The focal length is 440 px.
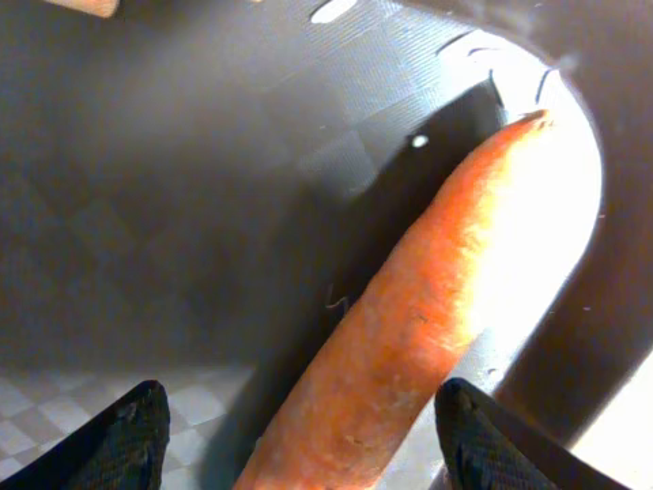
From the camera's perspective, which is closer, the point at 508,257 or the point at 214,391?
the point at 508,257

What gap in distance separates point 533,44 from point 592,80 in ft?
0.04

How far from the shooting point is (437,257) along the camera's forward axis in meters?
0.07

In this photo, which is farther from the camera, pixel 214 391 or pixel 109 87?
pixel 214 391

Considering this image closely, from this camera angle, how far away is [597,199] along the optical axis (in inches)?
3.24

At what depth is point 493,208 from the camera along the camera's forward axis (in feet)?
0.23

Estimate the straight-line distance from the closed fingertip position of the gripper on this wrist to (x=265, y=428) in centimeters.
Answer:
2.7

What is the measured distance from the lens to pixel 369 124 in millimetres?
78

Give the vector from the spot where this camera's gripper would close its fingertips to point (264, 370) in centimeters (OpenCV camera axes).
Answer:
(-0.9, -0.3, 1.1)

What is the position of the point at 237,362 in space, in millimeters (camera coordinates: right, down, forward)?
(-22, 28, 105)

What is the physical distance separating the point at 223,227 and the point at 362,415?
45 mm

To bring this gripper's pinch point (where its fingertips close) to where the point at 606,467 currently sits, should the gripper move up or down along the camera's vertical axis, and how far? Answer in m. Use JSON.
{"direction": "down", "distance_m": 0.023}

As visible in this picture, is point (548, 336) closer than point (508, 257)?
No

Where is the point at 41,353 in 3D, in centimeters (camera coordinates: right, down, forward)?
(-7.3, 2.8, 10.8)

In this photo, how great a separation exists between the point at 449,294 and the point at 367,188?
2.4cm

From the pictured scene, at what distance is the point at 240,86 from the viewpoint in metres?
0.08

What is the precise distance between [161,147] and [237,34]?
0.03 m

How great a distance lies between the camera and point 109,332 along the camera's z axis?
104mm

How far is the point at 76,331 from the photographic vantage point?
0.10 meters

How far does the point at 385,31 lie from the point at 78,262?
0.08 metres

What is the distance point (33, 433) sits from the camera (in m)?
0.12

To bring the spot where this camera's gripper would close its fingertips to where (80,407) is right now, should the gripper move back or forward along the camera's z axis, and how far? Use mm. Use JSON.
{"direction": "forward", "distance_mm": 22}

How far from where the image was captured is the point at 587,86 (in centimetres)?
7.3

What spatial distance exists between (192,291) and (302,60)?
0.177ft

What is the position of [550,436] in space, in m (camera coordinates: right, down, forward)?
(0.051, 0.044, 0.103)
